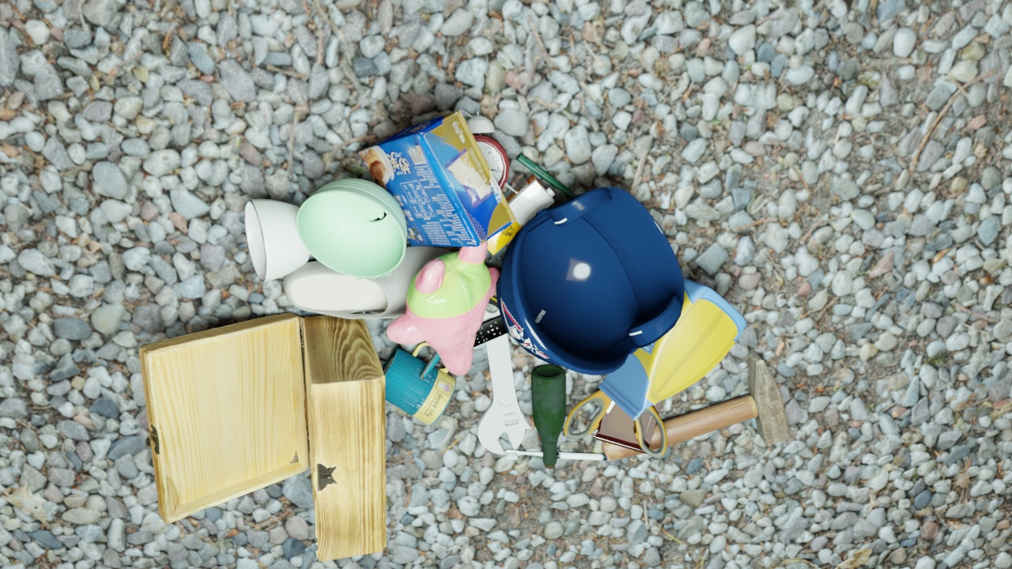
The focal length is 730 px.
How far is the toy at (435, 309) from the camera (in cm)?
101.3
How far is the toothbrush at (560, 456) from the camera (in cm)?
121.1
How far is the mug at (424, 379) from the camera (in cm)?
112.2
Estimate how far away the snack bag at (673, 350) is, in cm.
105.3
